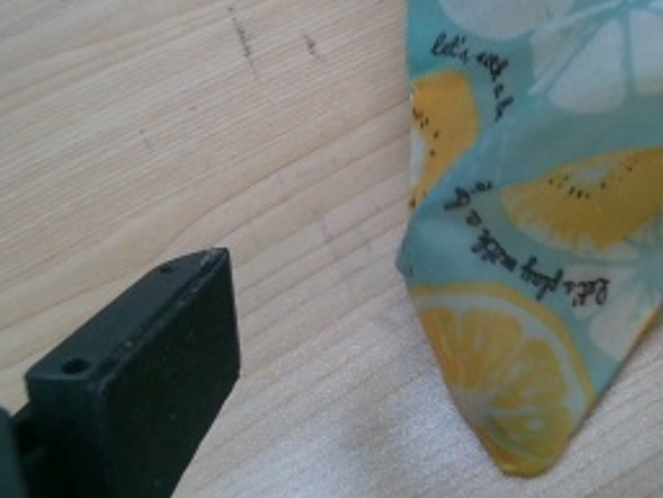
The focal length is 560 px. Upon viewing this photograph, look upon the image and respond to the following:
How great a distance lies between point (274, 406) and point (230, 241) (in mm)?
50

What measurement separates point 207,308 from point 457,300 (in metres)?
0.050

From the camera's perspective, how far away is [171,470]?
8.0 cm

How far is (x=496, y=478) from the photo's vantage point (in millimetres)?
117

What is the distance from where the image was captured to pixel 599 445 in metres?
0.113

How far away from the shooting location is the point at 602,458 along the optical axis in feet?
0.366

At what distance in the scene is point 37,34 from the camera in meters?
0.241

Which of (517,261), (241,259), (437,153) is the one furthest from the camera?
(241,259)

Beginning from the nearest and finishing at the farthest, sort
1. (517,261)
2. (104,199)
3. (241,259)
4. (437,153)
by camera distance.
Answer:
(517,261) → (437,153) → (241,259) → (104,199)

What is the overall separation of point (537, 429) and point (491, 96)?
0.241 ft

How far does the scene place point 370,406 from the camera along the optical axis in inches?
5.24

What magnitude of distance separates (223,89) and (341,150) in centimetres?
5.4

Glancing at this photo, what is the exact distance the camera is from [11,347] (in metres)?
0.175

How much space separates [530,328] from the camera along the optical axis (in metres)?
0.113

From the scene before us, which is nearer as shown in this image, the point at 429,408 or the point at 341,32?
the point at 429,408

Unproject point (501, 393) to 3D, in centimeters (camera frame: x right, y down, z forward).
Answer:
(3.6, 3.0, 11.4)

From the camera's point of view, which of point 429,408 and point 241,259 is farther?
point 241,259

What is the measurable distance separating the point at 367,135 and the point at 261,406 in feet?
0.269

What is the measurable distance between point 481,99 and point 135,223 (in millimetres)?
112

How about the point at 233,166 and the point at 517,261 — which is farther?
the point at 233,166

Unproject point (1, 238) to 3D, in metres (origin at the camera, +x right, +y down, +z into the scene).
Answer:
(-0.103, -0.003, 0.195)

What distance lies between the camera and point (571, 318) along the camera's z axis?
114 millimetres

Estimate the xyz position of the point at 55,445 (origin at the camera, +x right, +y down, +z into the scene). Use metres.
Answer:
(-0.030, 0.022, 0.067)
